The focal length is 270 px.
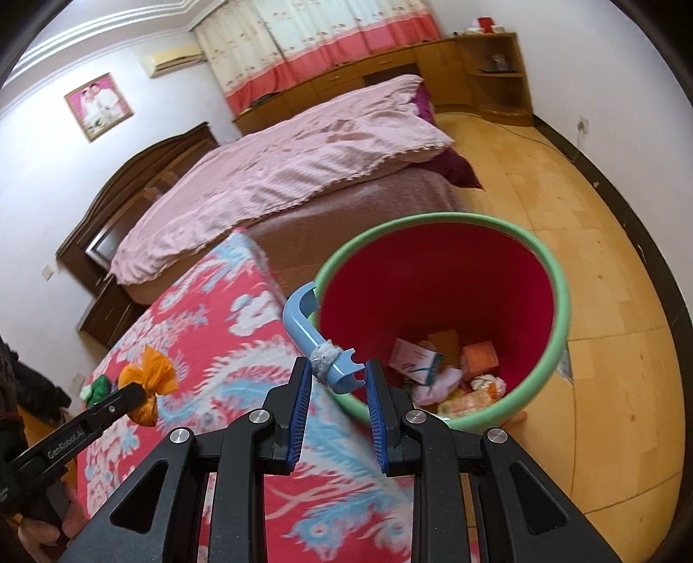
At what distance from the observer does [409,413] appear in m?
0.08

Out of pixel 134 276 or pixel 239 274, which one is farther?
pixel 134 276

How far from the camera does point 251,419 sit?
0.242 feet

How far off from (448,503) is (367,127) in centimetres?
74.7

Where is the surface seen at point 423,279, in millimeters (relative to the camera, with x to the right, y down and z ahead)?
(111, -22, 348)

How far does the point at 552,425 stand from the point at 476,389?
39.6 centimetres

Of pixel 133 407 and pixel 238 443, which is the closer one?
pixel 238 443

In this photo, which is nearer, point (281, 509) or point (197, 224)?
point (281, 509)

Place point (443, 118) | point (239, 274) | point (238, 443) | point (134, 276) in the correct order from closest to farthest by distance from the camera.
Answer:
1. point (238, 443)
2. point (239, 274)
3. point (134, 276)
4. point (443, 118)

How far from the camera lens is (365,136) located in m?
0.58

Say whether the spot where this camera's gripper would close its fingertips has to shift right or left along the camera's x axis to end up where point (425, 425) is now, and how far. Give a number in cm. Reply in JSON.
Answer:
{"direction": "right", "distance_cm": 2.4}

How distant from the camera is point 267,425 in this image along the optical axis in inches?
2.84

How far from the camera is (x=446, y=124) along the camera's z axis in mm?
1814

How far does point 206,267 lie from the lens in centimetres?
42.5

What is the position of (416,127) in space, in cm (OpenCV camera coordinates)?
(18.3, -40.7, 53.1)

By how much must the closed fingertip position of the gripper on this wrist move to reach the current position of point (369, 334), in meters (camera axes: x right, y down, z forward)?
(0.039, 0.016, 0.241)

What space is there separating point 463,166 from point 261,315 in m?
0.57

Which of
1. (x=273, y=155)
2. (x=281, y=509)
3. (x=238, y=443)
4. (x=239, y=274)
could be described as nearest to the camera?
(x=238, y=443)

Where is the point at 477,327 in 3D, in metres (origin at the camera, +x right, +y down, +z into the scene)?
(0.217, 0.049, 0.382)

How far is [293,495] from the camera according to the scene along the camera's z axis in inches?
5.49

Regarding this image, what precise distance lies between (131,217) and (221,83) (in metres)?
2.21

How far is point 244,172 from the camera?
1.12 m

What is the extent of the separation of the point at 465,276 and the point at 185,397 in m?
0.37

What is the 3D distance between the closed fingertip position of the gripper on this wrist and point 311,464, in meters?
0.08

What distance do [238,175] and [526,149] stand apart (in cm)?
172.5

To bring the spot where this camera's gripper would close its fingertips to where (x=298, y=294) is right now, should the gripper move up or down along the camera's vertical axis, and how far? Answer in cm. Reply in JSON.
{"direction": "up", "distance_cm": 3.8}

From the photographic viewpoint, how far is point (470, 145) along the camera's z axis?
144.6 cm
